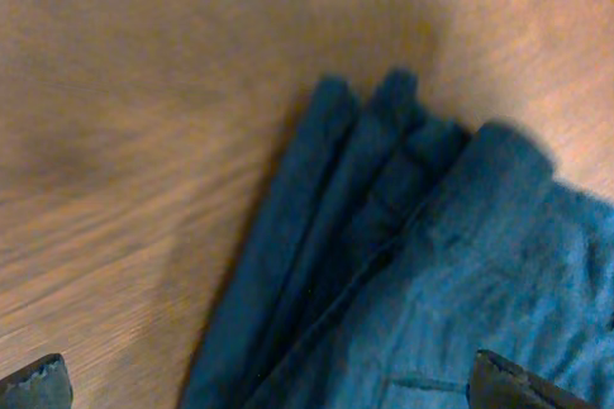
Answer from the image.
| the navy cloth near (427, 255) from gripper fingertips | 11.1 centimeters |
